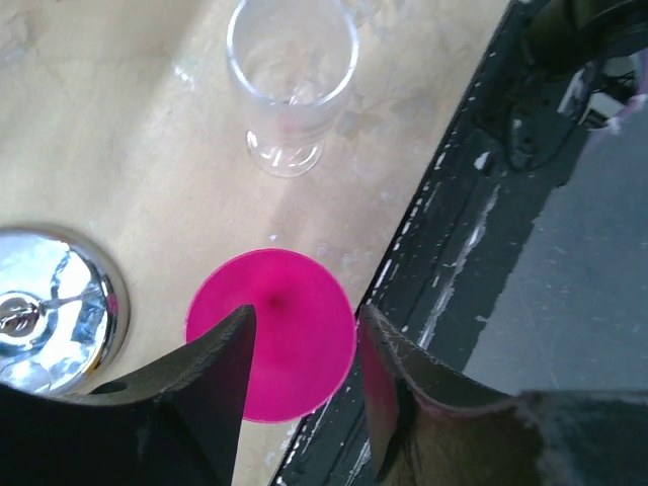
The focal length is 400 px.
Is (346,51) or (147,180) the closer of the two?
(346,51)

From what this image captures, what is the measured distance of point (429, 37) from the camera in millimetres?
362

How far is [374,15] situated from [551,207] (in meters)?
0.244

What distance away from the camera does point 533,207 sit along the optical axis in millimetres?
372

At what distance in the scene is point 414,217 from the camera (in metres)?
0.362

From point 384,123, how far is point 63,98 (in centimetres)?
27.4

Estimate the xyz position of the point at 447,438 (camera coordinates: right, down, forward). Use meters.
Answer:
(0.015, 0.024, 0.050)

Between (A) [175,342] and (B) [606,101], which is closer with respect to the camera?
(A) [175,342]

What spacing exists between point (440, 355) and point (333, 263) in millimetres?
131

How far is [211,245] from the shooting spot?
342 mm

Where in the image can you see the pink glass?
(271, 304)

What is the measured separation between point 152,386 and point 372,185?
1.001 ft

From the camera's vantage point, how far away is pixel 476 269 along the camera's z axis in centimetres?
36.6

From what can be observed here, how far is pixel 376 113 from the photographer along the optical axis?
35.8 cm

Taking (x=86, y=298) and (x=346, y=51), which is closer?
(x=346, y=51)

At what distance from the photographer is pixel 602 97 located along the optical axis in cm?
37.7

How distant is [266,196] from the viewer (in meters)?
0.347

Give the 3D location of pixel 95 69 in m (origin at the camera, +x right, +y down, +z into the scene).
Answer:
(-0.196, -0.149, 0.327)
